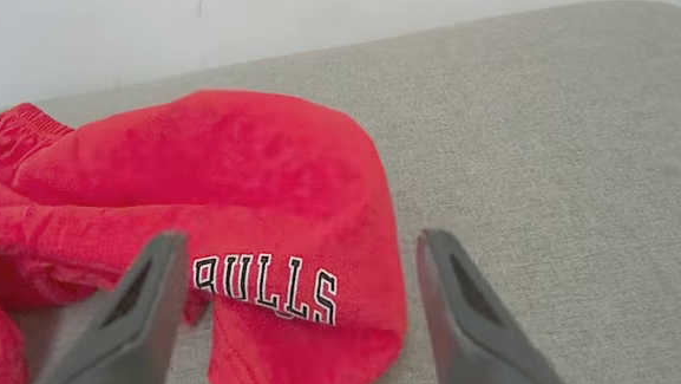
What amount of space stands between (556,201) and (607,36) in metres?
0.20

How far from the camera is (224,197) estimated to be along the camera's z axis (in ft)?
0.89

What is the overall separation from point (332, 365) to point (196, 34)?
48.2 cm

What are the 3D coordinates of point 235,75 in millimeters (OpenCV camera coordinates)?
(-85, -94, 462)

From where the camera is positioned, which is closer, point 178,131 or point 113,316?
point 113,316

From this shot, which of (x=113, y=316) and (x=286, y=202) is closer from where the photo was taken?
(x=113, y=316)

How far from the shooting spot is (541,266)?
27.1 cm

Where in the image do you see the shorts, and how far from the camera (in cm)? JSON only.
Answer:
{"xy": [181, 212], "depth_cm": 24.9}

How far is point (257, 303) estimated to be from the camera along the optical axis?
0.752ft

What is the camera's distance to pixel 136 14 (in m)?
0.60

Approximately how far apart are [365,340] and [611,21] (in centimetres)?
35.8

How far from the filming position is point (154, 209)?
9.84 inches

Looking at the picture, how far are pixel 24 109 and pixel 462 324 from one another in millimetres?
368

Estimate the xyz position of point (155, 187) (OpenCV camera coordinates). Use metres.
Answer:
(-0.092, -0.002, 0.283)

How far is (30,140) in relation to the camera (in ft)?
1.15

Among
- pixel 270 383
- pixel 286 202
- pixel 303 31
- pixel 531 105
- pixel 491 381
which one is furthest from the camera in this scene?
pixel 303 31

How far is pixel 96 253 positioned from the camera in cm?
23.5

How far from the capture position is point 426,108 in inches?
14.74
